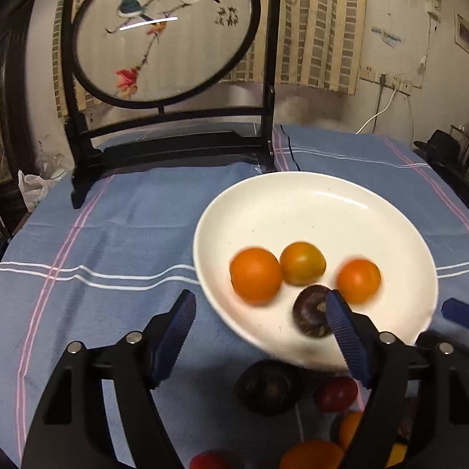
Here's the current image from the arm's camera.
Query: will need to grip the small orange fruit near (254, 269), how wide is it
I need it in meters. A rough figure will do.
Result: 0.04 meters
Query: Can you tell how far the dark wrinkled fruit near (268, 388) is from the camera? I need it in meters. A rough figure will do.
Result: 0.12 meters
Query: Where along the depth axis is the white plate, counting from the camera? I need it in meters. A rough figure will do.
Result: 0.27 meters
